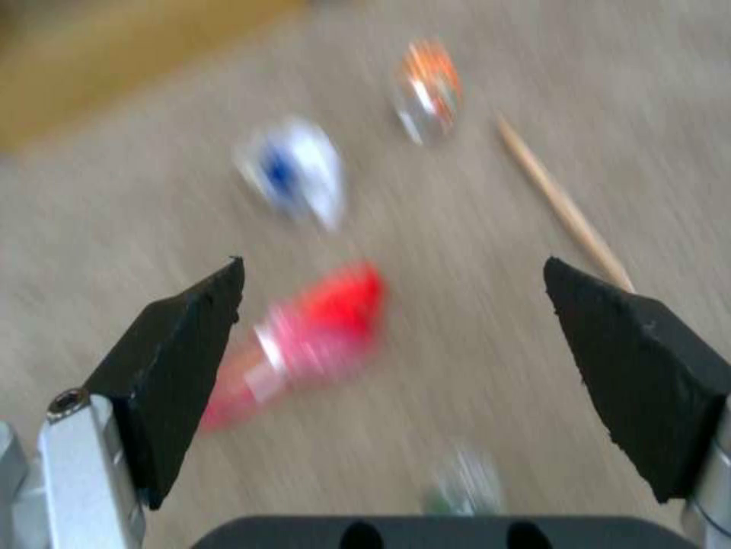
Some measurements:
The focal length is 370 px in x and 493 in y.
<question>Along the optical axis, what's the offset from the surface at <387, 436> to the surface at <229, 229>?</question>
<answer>Depth difference is 140 mm.</answer>
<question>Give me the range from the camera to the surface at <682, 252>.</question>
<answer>Looks like 373 mm.</answer>
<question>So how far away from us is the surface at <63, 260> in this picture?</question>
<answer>Close to 485 mm.</answer>
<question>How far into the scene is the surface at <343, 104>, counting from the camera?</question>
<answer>Looks like 556 mm.</answer>
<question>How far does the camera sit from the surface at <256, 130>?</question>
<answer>About 556 mm from the camera.</answer>
